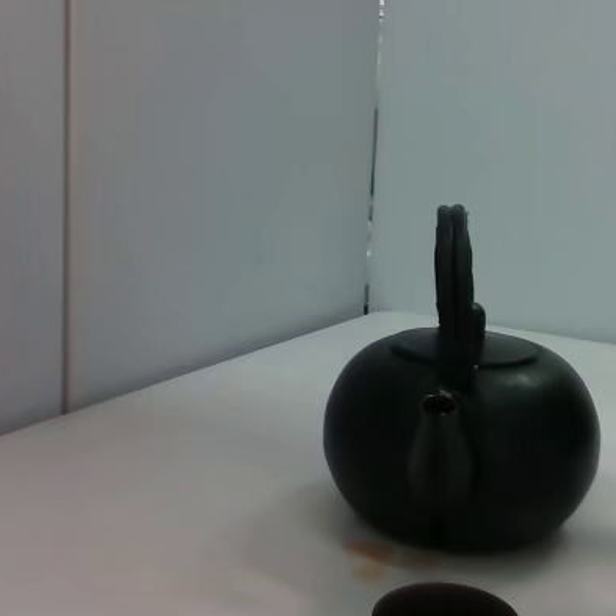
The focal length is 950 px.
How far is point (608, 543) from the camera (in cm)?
45.6
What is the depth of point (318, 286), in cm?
87.0
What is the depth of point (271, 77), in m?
0.772
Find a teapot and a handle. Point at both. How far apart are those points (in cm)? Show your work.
Teapot: at (463, 445), depth ≈ 40.9 cm
Handle: at (453, 264), depth ≈ 43.2 cm
Offset across the image ≈ 7.7 cm
Depth offset = 43.2 − 40.9 = 2.3 cm
Distance = √(offset across the image² + depth offset²) = √(7.7² + 2.3²) = 8.0 cm
